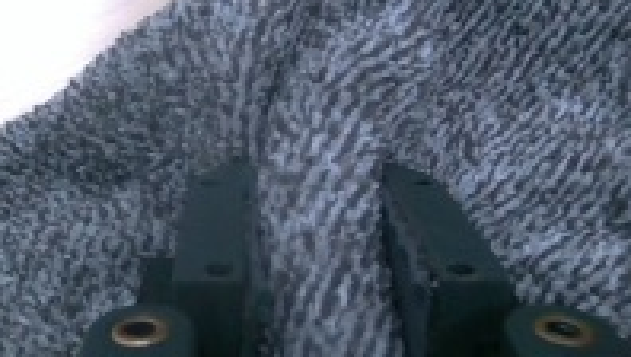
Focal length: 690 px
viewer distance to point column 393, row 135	10.3 cm
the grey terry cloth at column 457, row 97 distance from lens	11.0 cm
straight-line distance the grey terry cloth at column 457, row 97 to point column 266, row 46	3.1 cm
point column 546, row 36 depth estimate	11.3 cm
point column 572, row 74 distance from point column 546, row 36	0.8 cm
